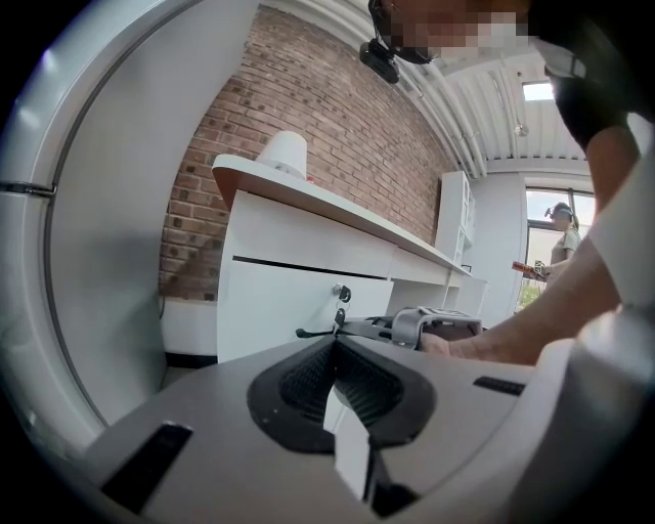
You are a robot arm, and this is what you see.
Which lies at a shorter distance from the camera: the keyed lock at (342, 293) or the spot at (322, 143)? the keyed lock at (342, 293)
At what distance from the camera does the spot at (233, 337) appear? approximately 18.0cm
How far back from the spot at (197, 253) is the spot at (438, 137) along the optical axis? approximately 94.6cm
Under 40cm from the camera, the spot at (248, 278)? yep
Give me the range from the camera to the spot at (403, 212). approximately 120.4cm
How far does the spot at (456, 214) lie from the point of view of this shot? approximately 131.2cm
